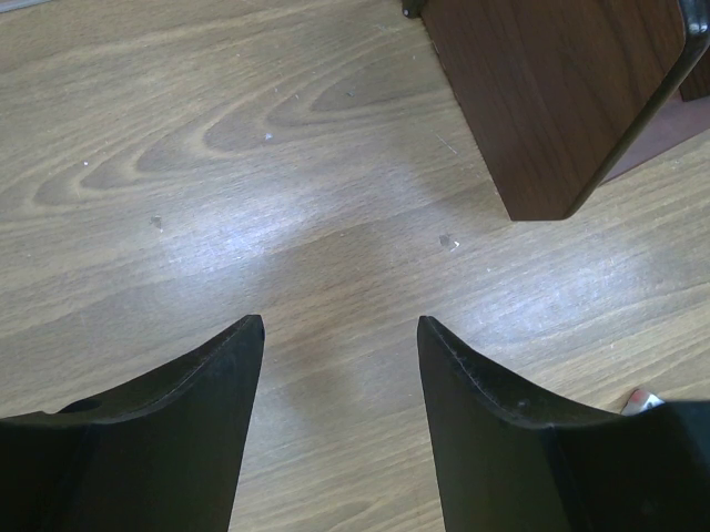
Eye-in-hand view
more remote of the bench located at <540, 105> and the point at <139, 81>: The point at <139, 81>.
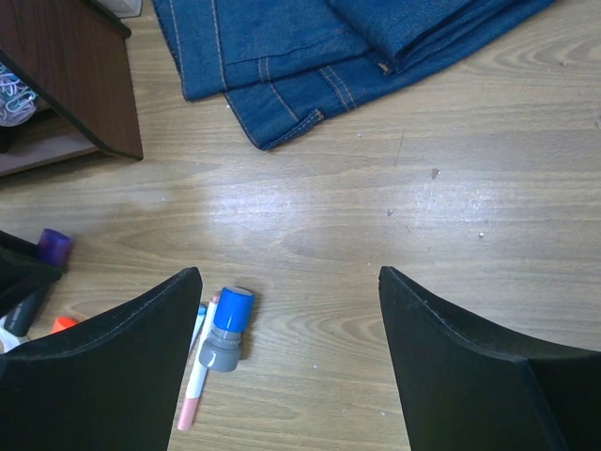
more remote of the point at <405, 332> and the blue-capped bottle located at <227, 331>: The blue-capped bottle located at <227, 331>.
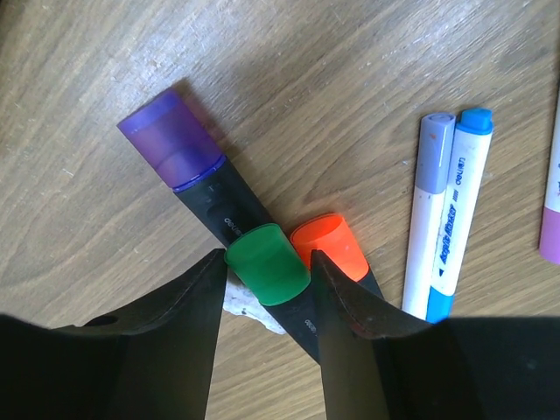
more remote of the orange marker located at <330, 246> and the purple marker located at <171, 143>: The orange marker.
